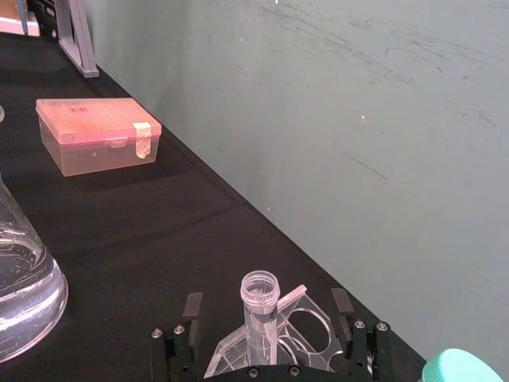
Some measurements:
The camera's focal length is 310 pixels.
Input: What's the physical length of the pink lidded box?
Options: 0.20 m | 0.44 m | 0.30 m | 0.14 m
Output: 0.14 m
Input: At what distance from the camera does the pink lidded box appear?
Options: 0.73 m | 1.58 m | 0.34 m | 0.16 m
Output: 0.34 m
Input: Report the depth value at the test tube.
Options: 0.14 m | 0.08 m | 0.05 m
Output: 0.14 m
